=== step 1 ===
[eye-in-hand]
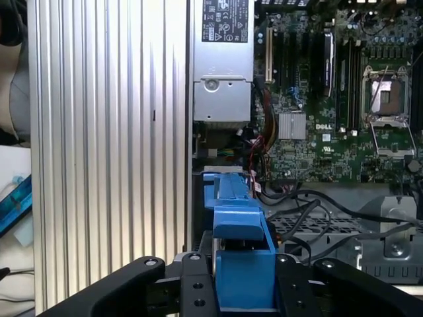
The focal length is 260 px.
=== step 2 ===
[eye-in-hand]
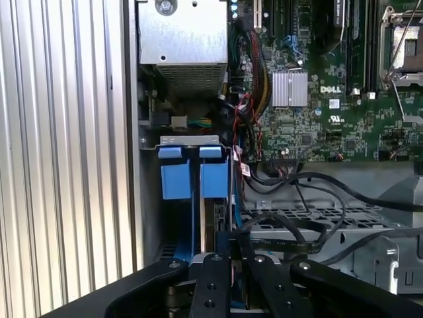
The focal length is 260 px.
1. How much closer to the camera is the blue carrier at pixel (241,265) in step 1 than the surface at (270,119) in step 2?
0.234m
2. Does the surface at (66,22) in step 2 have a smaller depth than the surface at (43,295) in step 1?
yes
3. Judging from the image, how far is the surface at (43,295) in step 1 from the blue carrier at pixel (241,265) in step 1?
0.520m
